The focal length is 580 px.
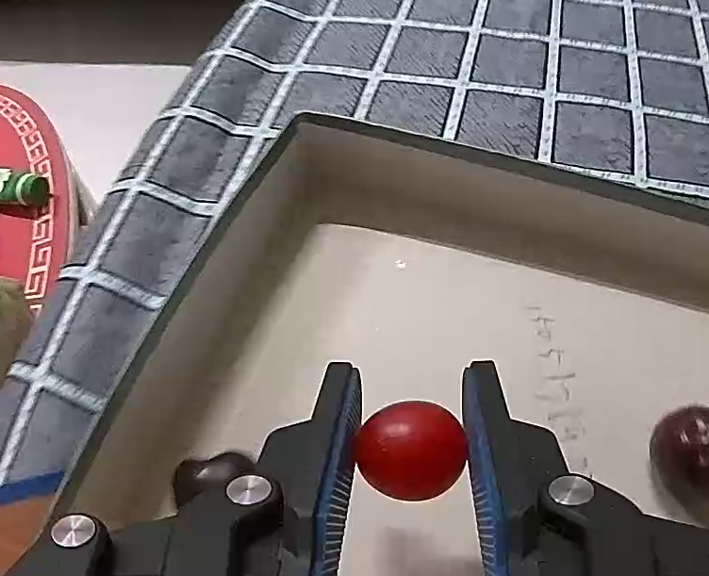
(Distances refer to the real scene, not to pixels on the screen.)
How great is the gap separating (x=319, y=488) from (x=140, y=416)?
0.091m

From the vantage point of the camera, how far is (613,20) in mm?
254

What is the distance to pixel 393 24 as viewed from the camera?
0.268 meters

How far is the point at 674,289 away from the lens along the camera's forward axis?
0.565 feet

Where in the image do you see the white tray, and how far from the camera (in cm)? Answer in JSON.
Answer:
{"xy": [501, 283], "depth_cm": 18.6}

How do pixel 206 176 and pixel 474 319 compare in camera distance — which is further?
pixel 206 176

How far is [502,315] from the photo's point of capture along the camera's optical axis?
0.179m

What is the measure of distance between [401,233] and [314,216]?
32 millimetres

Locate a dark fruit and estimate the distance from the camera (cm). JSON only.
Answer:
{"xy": [683, 434], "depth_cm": 13.0}

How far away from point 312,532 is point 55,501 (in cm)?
9.4

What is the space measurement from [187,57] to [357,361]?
45.17 inches

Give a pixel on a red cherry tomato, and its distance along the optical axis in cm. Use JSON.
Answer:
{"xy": [410, 449], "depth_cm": 10.6}

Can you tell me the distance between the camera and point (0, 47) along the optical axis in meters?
1.351

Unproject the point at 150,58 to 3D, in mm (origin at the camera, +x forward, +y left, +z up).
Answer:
(1161, 462, 492)

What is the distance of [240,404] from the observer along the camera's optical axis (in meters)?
0.177

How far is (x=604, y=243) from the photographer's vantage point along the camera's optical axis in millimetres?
177

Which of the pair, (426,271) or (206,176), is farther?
(206,176)

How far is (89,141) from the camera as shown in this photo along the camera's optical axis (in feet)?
3.562

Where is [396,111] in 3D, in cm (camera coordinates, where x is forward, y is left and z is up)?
(23.7, -1.7, 7.4)

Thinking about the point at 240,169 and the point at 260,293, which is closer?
the point at 260,293
